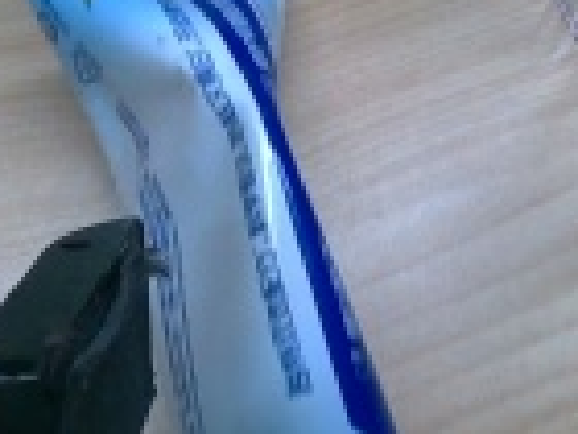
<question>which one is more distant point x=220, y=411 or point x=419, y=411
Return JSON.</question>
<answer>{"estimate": "point x=419, y=411"}</answer>
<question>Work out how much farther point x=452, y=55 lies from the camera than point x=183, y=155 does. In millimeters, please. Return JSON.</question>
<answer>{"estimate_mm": 50}</answer>
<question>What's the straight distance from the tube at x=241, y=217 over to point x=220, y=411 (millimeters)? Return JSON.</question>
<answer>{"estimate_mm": 29}</answer>
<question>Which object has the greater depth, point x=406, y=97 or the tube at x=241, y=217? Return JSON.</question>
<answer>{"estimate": "point x=406, y=97"}</answer>
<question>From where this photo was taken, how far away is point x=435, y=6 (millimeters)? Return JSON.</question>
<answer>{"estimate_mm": 202}</answer>
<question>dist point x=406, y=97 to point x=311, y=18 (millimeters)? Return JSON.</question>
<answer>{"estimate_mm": 29}</answer>
